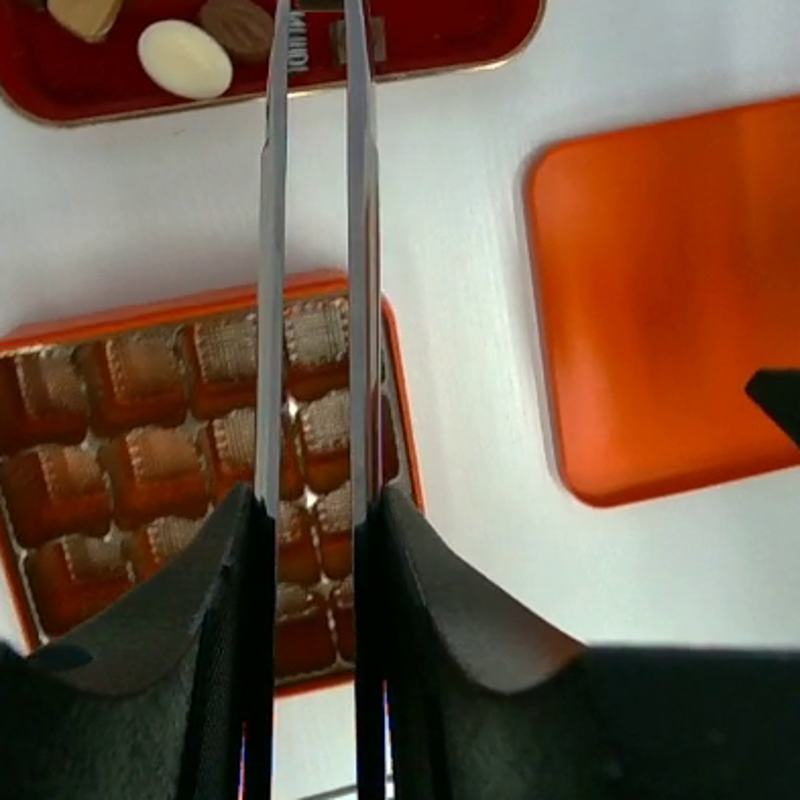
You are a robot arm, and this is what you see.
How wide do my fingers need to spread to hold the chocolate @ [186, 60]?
I'd say 3.8 cm.

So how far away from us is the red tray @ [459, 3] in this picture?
Somewhere near 35.5 cm.

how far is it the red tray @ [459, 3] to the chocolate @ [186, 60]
Just about 12.5 cm.

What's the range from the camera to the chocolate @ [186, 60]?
I'd say 33.2 cm.

